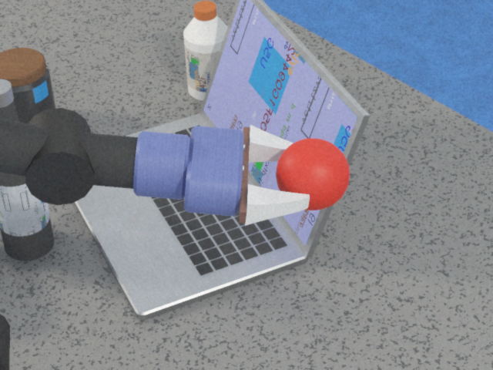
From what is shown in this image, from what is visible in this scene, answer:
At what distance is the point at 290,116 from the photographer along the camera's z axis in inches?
56.59

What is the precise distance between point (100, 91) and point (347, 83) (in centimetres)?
34.6

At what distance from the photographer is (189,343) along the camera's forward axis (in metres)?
1.326

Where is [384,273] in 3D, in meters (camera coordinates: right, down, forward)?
(0.160, 0.102, 1.399)

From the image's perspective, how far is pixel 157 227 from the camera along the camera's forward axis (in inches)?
57.35

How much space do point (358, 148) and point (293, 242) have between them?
0.691 feet

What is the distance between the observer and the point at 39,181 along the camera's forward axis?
3.499 ft

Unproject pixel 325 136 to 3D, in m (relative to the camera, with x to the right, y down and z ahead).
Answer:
(0.090, -0.056, 1.376)

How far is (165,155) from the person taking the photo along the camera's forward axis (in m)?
1.068

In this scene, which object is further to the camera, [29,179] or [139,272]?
[139,272]

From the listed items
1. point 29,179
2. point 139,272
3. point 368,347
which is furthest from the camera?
point 139,272

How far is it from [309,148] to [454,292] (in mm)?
378

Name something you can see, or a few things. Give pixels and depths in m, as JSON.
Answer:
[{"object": "laptop", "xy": [220, 248], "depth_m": 1.422}]

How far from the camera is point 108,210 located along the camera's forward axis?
1.483 meters

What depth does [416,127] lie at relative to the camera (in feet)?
5.275

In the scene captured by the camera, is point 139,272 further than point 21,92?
No

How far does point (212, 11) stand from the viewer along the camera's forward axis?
1602mm

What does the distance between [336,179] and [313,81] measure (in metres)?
0.346
